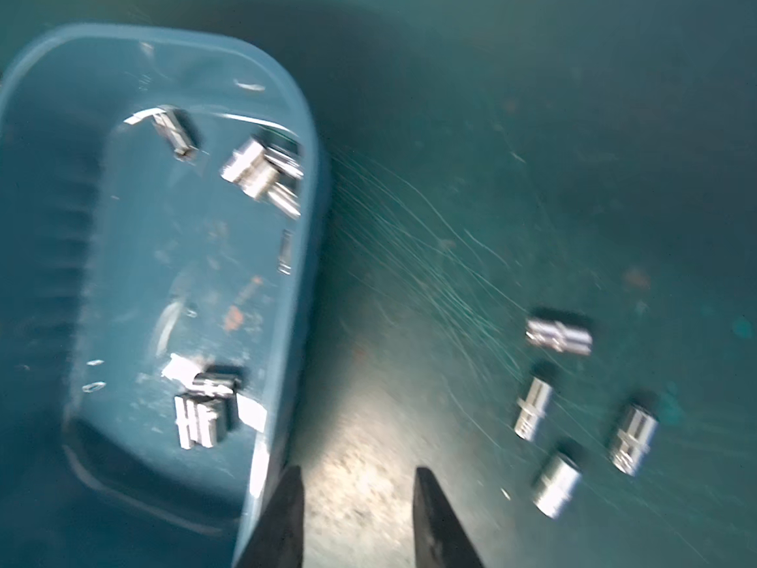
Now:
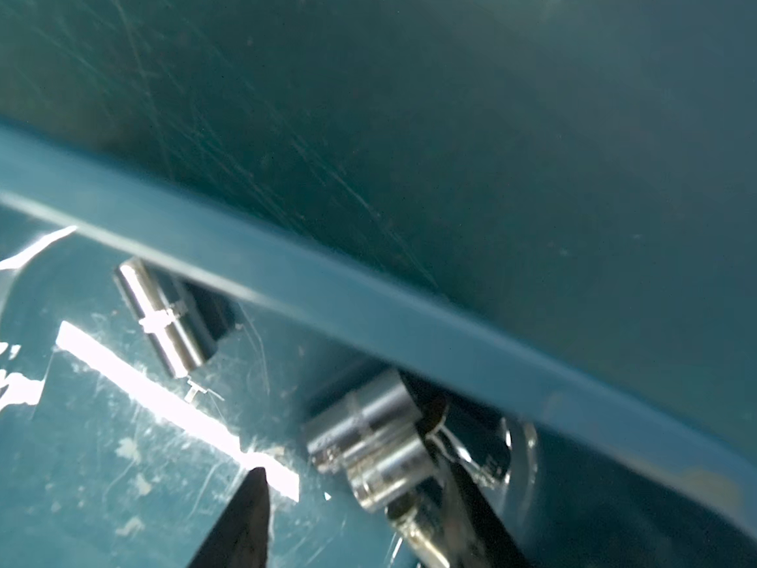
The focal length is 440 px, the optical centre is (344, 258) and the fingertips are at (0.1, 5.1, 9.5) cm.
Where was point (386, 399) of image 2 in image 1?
[256, 152]
